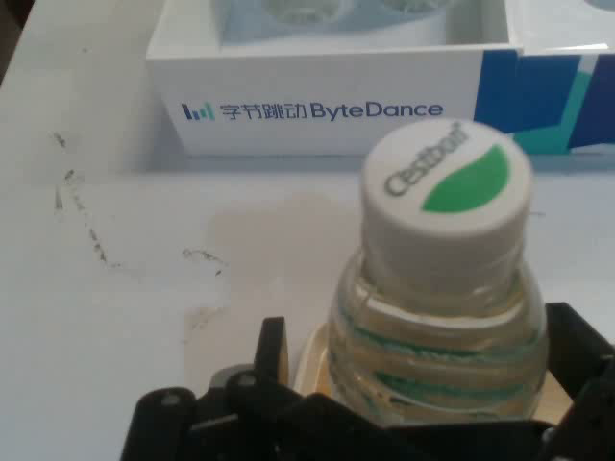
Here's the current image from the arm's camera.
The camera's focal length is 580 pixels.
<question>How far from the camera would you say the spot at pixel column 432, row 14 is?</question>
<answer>Approximately 17.1 in.</answer>
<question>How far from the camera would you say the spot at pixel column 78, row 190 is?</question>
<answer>Approximately 15.1 in.</answer>
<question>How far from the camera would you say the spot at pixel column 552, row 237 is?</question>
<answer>Approximately 12.6 in.</answer>
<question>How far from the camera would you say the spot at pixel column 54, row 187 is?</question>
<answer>Approximately 15.2 in.</answer>
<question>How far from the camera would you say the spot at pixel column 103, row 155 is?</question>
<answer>Approximately 15.7 in.</answer>
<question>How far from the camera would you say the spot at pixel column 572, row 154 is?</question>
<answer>Approximately 13.7 in.</answer>
